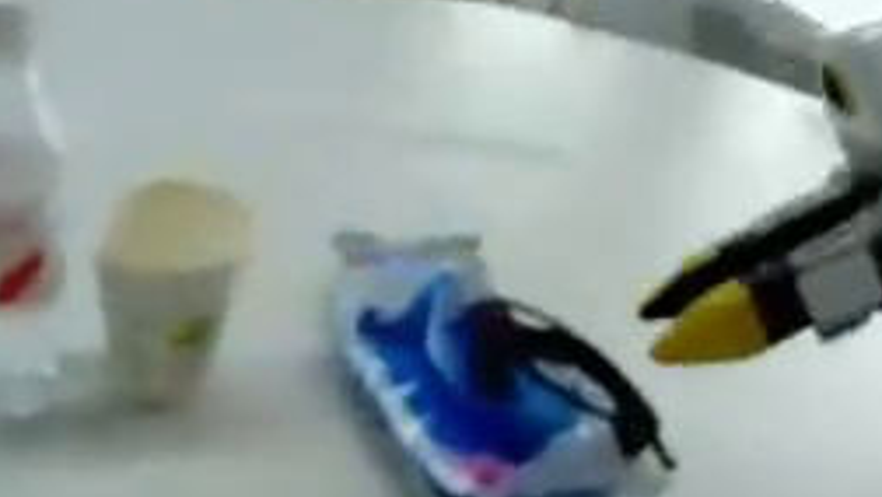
(1) Would rotating the camera to the left push the cup further from the centre of view?
Options: no | yes
Solution: no
(2) Which side edge, right or left, could the cup reach with the shorter sideways trip?
Options: left | right
Solution: left
